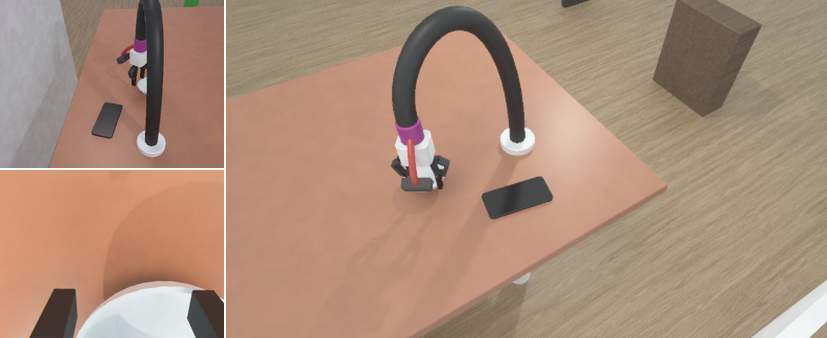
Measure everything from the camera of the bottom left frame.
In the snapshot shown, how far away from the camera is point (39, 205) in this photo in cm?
12.3

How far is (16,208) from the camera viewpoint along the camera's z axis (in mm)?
124

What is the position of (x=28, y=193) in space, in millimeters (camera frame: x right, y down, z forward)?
(-47, -34, 121)

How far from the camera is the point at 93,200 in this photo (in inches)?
4.77

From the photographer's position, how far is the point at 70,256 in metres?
0.14

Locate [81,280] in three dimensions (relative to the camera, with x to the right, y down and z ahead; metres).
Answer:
(-0.020, 0.017, 0.143)

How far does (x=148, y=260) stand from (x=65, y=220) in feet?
0.18

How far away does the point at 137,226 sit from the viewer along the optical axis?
127 mm

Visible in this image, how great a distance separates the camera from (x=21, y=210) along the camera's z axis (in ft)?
0.41

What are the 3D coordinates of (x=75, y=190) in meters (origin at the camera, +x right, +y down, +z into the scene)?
(-0.020, -0.035, 0.119)

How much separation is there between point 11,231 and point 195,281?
0.388 feet

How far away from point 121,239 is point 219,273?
0.217 feet

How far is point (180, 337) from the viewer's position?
6.10 inches

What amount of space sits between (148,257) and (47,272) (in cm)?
6.5

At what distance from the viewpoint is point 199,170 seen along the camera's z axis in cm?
11.4

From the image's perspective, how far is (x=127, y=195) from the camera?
0.12 m
